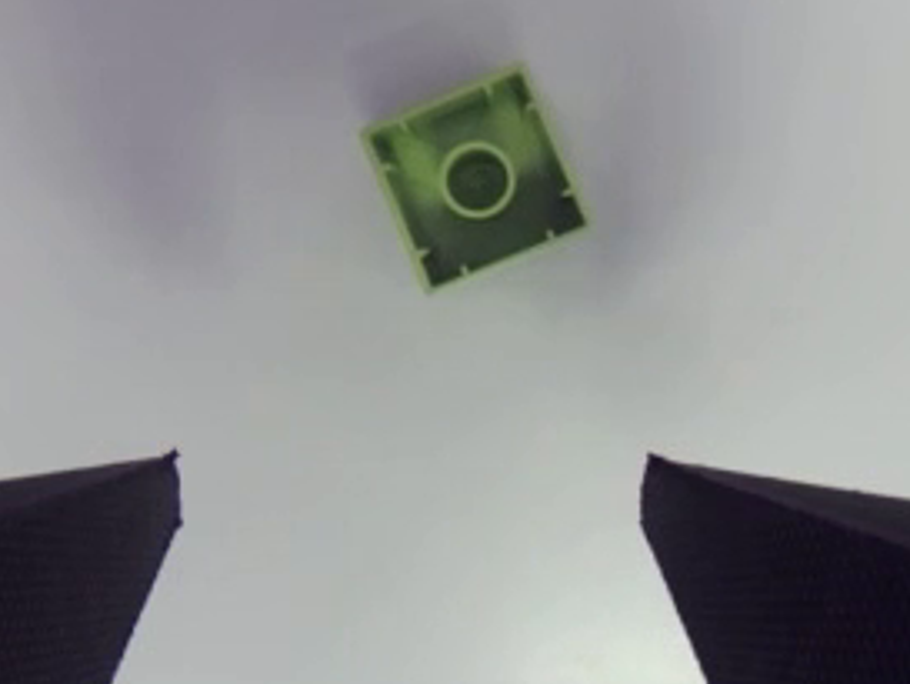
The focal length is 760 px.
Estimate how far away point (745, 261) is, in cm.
14.7
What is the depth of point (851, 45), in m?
0.140
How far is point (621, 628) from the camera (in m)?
0.155
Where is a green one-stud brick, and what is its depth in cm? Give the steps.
Pixel: (468, 165)
Endpoints: (440, 97), (507, 257)
Size in pixels = √((507 − 440)² + (257 − 97)²) = 173 px
Actual size ≈ 3.1 cm
Depth = focal length × actual size / size in pixels = 760 × 3.1 / 173 = 13.6 cm
